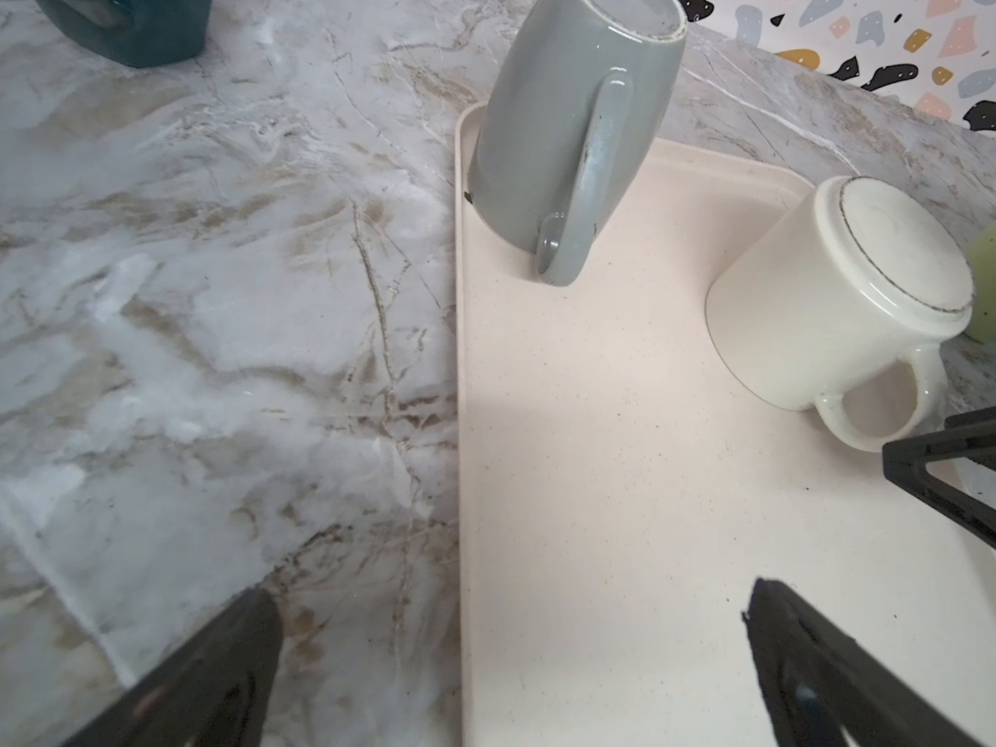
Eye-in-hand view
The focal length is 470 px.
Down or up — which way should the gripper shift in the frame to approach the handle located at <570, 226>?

up

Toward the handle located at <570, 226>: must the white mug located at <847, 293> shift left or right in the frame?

left

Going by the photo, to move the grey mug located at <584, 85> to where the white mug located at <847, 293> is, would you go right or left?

right

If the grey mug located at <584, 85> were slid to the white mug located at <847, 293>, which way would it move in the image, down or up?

down

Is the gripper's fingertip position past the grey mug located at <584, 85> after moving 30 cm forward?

Yep.

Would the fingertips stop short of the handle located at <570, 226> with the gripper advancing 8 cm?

Yep.

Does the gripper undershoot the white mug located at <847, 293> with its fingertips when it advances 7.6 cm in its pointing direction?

Yep.

